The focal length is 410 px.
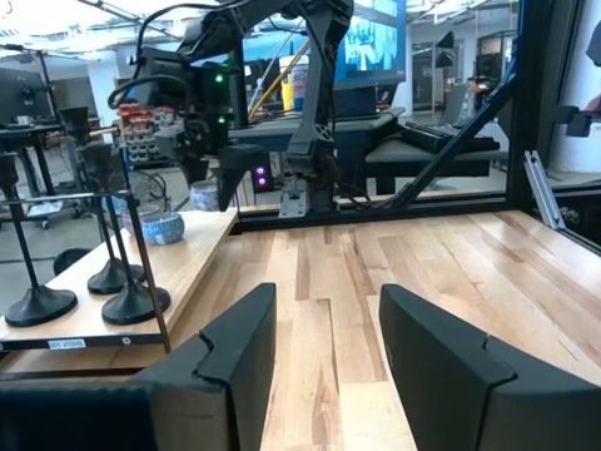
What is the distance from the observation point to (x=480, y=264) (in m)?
0.664

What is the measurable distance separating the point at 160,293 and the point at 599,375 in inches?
20.10

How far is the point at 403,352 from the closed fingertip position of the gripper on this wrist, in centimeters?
2.6

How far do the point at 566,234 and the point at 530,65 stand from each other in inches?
14.50

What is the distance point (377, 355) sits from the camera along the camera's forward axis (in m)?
0.453

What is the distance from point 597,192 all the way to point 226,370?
116.1cm

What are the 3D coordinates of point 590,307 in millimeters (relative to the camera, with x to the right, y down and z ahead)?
(368, 104, 516)

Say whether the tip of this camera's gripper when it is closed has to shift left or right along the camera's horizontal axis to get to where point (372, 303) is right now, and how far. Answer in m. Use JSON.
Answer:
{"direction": "right", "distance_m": 0.093}

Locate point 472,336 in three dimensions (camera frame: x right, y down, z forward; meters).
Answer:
(0.031, 0.020, 0.074)

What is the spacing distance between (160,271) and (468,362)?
666 mm

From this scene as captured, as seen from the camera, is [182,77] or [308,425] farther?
[182,77]

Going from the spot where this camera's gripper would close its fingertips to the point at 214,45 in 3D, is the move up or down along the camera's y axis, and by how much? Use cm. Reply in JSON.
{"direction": "up", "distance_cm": 27.4}

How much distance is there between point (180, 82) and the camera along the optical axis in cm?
54.3

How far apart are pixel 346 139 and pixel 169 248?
2.460ft

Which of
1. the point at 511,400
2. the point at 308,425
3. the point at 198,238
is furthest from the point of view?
the point at 198,238

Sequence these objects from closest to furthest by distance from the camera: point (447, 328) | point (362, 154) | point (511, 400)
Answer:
1. point (511, 400)
2. point (447, 328)
3. point (362, 154)

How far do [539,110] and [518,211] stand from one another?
22.0cm

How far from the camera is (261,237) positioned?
89.7 cm

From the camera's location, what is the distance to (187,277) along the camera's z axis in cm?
64.2

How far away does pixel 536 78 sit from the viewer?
2.833 ft

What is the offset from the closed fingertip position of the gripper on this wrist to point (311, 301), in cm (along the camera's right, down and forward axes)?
(0.7, 9.1, 48.7)

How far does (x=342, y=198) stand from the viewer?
1034mm

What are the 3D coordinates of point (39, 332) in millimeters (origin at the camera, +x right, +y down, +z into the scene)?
(-312, 128, 473)

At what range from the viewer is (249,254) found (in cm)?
80.3

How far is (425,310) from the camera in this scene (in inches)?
3.40

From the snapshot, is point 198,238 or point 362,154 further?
point 362,154

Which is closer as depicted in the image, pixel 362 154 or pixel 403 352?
pixel 403 352
